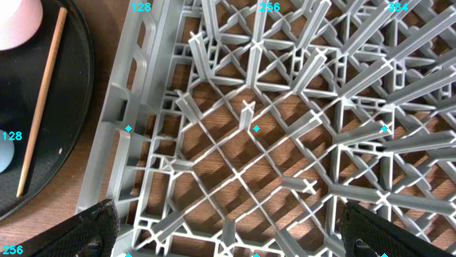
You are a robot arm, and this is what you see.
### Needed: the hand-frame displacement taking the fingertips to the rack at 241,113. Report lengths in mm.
right 12mm, up 4mm, forward 102mm

